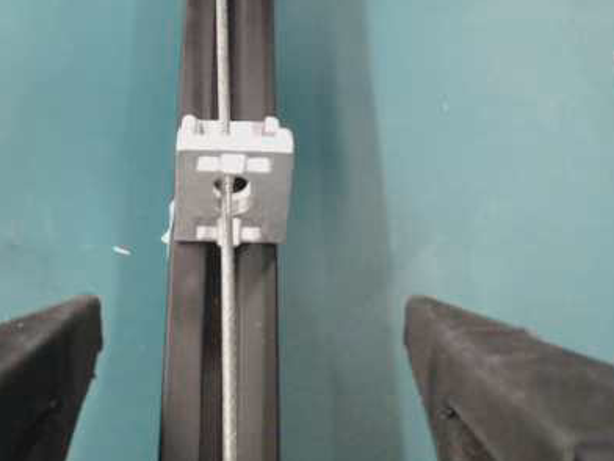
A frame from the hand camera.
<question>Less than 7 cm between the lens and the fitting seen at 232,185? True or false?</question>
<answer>false</answer>
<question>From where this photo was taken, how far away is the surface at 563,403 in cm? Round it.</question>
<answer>9</answer>
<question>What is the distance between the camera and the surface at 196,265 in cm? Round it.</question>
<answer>18</answer>
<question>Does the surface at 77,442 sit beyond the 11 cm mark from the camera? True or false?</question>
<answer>true</answer>
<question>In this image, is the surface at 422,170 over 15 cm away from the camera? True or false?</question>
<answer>true</answer>
